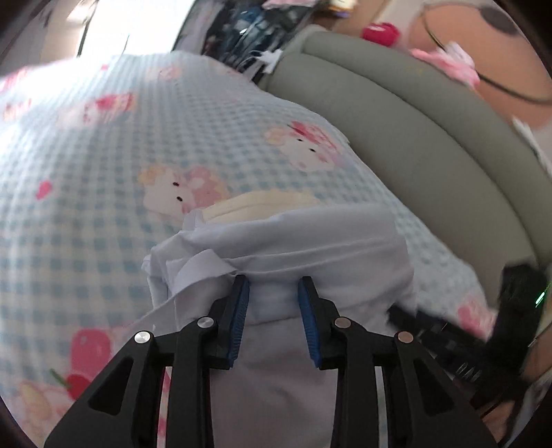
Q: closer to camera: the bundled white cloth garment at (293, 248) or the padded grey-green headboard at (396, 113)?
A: bundled white cloth garment
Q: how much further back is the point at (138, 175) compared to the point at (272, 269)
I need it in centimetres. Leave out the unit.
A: 14.7
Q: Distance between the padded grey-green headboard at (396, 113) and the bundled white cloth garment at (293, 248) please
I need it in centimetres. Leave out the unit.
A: 72.3
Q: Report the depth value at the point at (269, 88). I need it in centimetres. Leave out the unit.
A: 102.2
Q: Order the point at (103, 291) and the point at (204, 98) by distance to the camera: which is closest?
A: point at (103, 291)
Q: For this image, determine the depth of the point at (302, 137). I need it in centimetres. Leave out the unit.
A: 47.1
